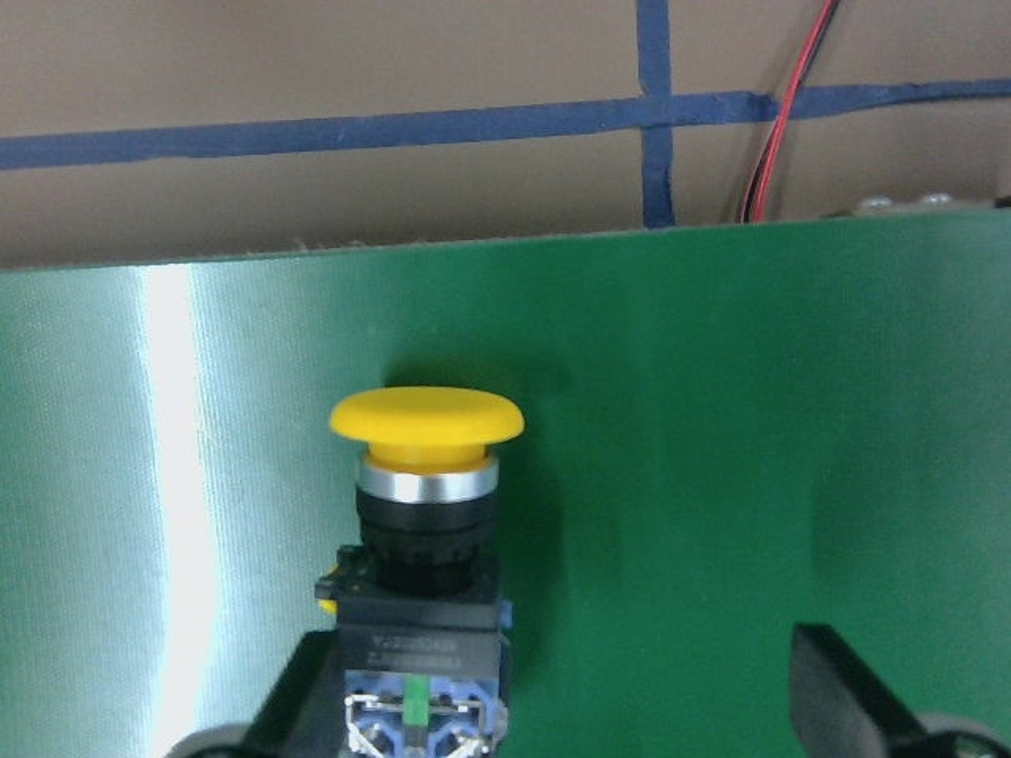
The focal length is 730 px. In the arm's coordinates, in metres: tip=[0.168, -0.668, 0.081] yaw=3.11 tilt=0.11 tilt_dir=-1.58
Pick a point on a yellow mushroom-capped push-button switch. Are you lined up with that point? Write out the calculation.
Yellow mushroom-capped push-button switch: pixel (424, 474)
Where the gripper would land: (558, 619)
Offset right in the image: about -0.027 m
Offset up in the image: about 0.039 m
Image right, in the arm's axes = (cos(yaw), sin(yaw)) = (cos(3.11), sin(3.11)) = (-1.000, 0.032)
Image up, in the arm's axes = (-sin(yaw), cos(yaw)) = (-0.032, -1.000)
Move = offset right * image right + offset up * image up = -0.027 * (-1.000, 0.032) + 0.039 * (-0.032, -1.000) = (0.026, -0.040) m
Target = tip + move = (0.168, -0.668) + (0.026, -0.040) = (0.194, -0.708) m
Length of the move = sqrt(0.026^2 + (-0.040)^2) = 0.048 m
Lined up (within 0.02 m)? 0.048 >= 0.02, so no
